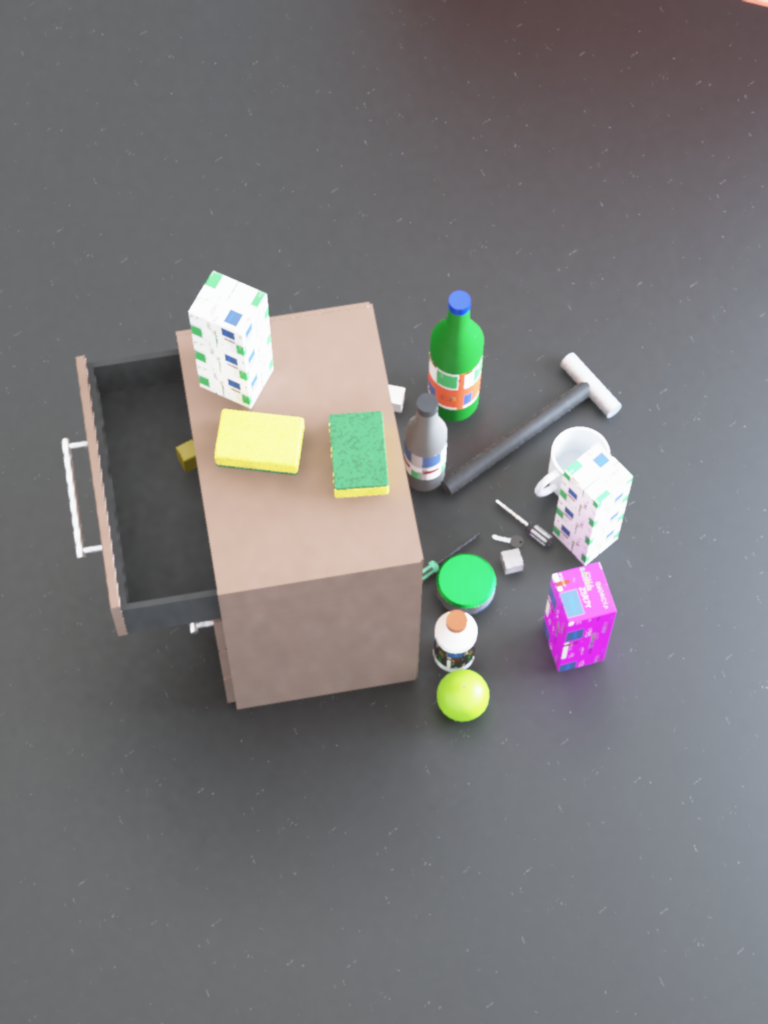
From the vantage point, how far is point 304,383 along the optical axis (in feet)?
9.604

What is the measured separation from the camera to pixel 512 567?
10.727 ft

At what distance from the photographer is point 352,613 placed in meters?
2.945

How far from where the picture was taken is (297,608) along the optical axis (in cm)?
289.5

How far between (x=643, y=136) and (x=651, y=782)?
3.491 ft

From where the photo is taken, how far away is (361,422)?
287.2 centimetres

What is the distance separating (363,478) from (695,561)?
67.1 centimetres

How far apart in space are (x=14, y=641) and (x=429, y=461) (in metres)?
0.647

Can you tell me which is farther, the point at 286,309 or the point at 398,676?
the point at 286,309

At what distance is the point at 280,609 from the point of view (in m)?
2.887

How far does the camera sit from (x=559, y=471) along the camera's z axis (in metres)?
3.270

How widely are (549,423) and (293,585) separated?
2.270ft

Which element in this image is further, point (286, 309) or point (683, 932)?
point (286, 309)

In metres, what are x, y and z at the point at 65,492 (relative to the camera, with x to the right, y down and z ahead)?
(-0.469, -0.029, 3.338)

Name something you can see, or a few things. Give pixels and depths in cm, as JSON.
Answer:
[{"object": "box", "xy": [579, 617], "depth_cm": 305.6}]

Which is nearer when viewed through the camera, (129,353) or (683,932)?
(683,932)

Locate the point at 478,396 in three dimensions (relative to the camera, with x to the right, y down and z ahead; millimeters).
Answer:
(141, -172, 3382)

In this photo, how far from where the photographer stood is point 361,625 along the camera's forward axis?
2.990 metres
